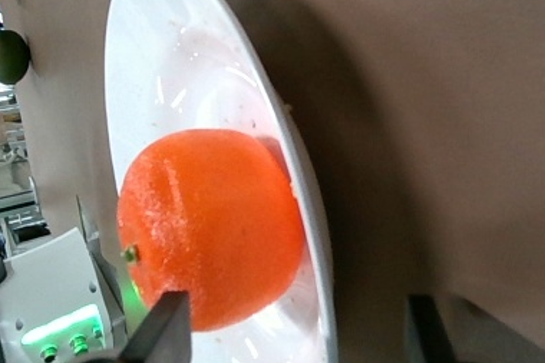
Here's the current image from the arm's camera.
Tell the distance of the fingers tips to the plate at (184,69). [cm]

13.5 cm

The orange at (207,215), left or right of the fingertips, and how much in cm?

left 2.9 cm

In the camera's picture, would you move the gripper up or down to point at the orange at (207,215)?

up

What's the camera's distance to the orange at (207,215) in cm?

17.4 cm

